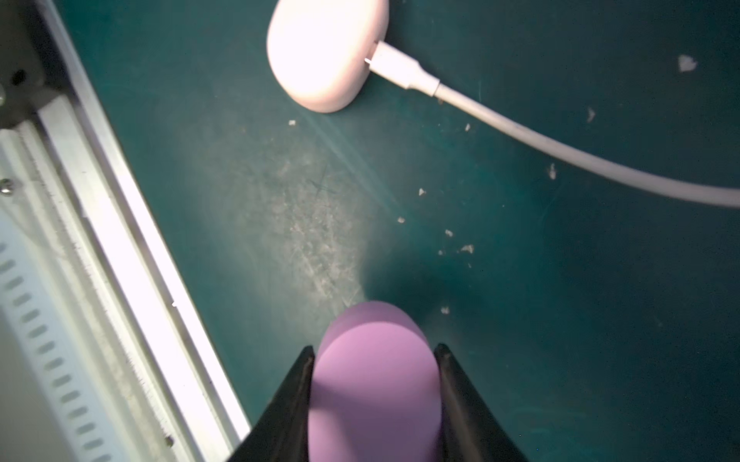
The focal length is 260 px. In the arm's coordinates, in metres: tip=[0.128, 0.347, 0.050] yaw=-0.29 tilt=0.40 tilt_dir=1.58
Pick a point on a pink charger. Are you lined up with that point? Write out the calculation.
Pink charger: at (376, 401)
Going straight down, the gripper lands at: (372, 363)
Gap right in the picture ≈ 0.004 m
Gap up in the picture ≈ 0.000 m
Picture right, in the arm's axes = (cos(yaw), sin(yaw)) = (cos(-0.29), sin(-0.29)) = (0.958, -0.286)
Picture up, in the arm's axes = (-sin(yaw), cos(yaw)) = (0.286, 0.958)
Move = gap right × picture right + gap up × picture up = 0.004 × (0.958, -0.286) + 0.000 × (0.286, 0.958) = (0.004, -0.001) m
New position = tip + move = (0.128, 0.347) + (0.004, -0.001) = (0.132, 0.346) m
Length of the move = √(0.004² + (-0.001)²) = 0.004 m
Lined up (within 0.02 m)? 0.004 < 0.02, so yes
